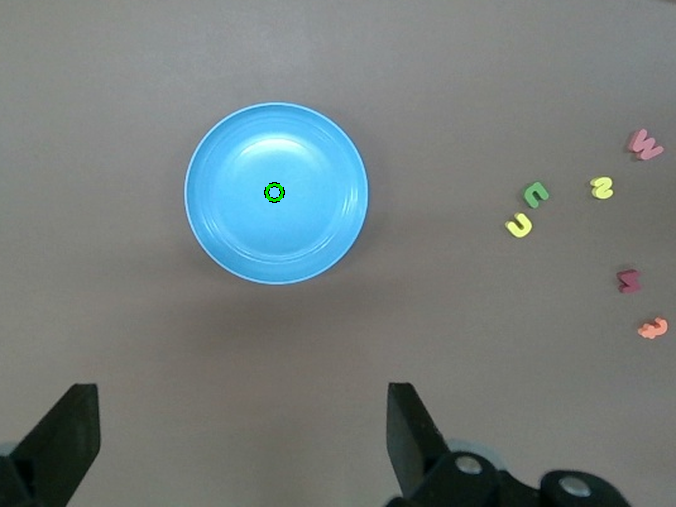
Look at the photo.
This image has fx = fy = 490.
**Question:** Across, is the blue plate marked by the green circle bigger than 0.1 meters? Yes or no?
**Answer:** yes

